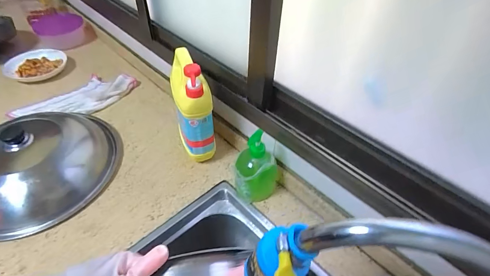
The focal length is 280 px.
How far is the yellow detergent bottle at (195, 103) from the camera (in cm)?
61.0
